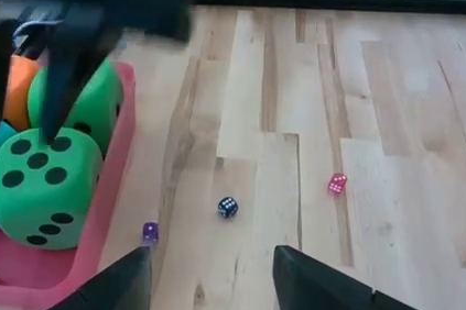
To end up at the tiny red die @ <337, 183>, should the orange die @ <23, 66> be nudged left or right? Right
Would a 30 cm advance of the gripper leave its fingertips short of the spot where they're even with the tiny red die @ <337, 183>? Nope
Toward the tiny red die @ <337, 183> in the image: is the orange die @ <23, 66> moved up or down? Down
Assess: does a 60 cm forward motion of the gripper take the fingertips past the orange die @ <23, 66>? Yep
